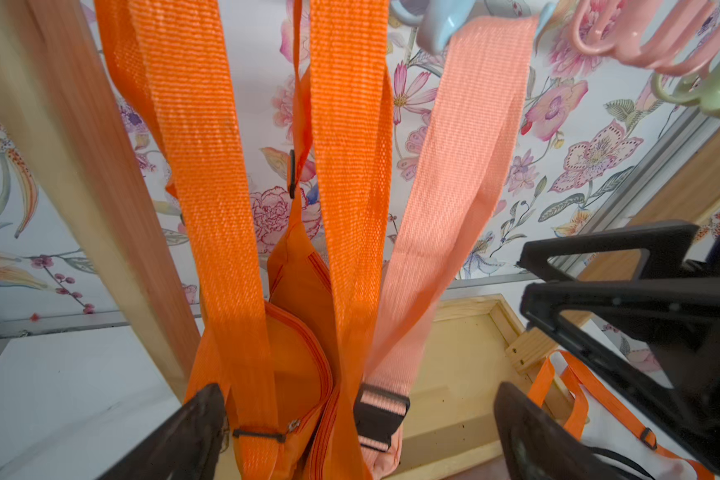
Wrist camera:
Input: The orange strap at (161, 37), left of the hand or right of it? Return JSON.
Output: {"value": "left"}
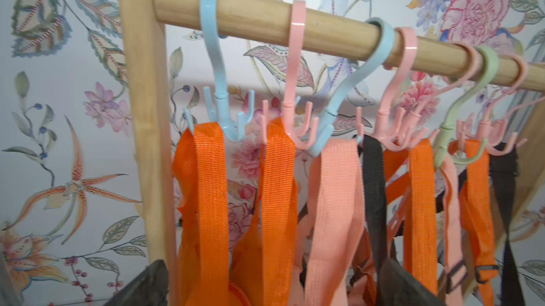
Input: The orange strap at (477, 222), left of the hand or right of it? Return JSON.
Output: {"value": "right"}
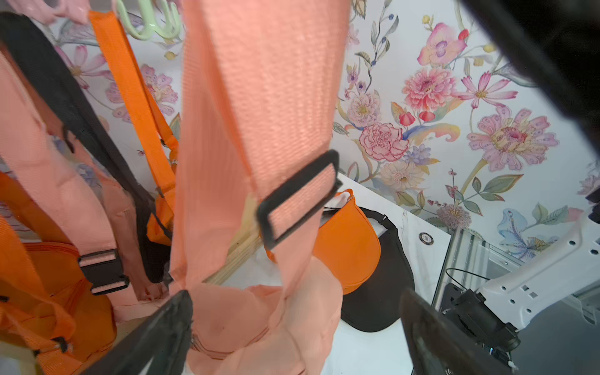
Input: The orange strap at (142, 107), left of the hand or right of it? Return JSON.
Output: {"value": "left"}
